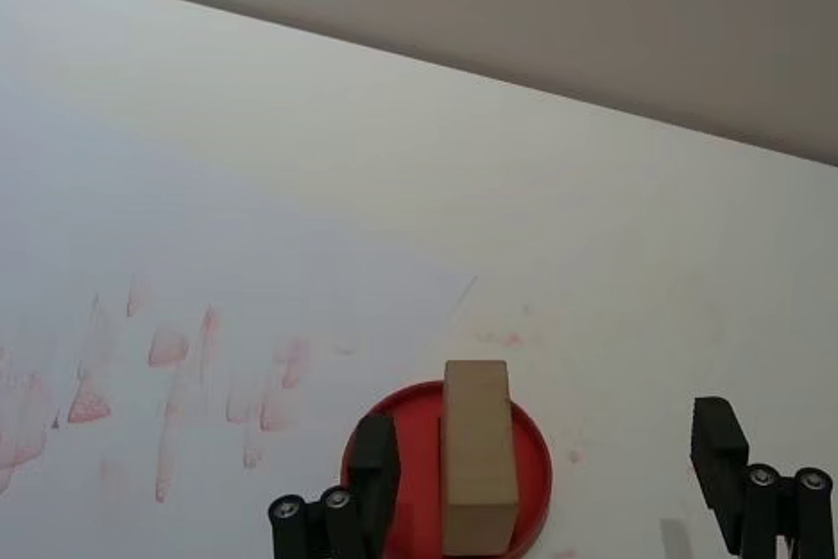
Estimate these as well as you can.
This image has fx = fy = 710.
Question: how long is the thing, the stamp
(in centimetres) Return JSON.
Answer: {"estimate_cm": 5.3}

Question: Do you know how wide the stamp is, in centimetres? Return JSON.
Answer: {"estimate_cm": 1.9}

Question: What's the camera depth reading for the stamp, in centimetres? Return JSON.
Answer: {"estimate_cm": 18.9}

